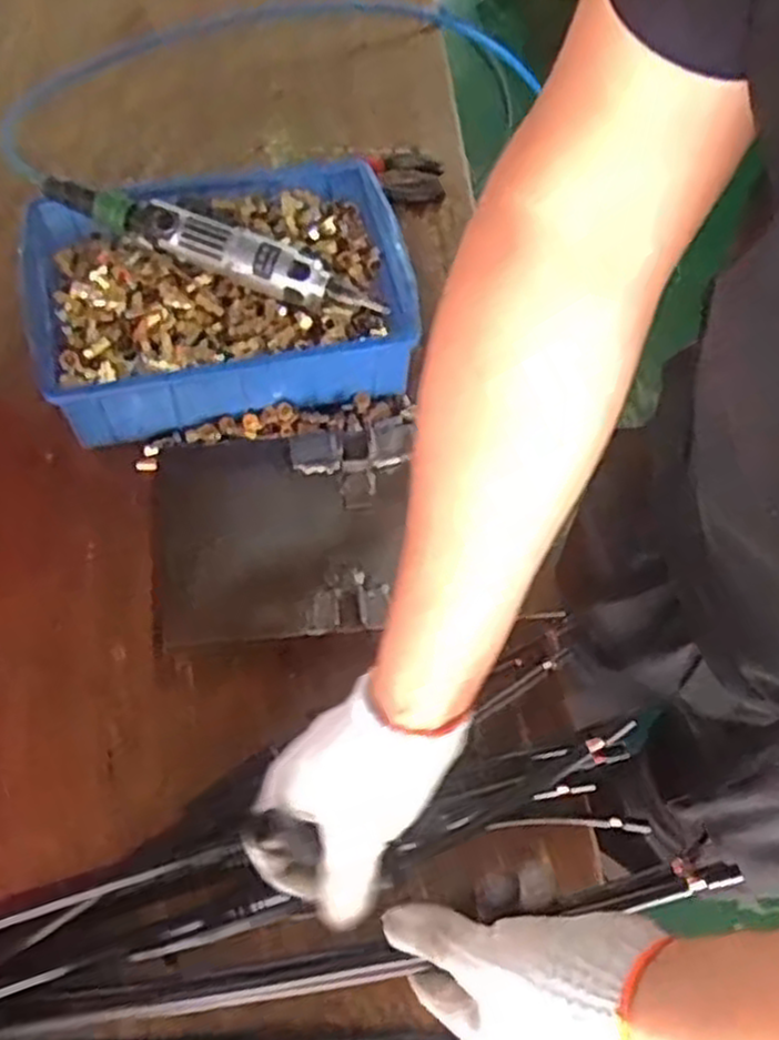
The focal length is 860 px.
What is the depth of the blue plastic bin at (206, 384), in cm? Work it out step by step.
Edges: (25, 331), (415, 270)
True span: about 32.4 cm
Apparent span = sqrt((415 - 25)^2 + (331 - 270)^2) = 395 px
Distance = focal length * true span / apparent span = 860 * 32.4 / 395 = 70.5 cm
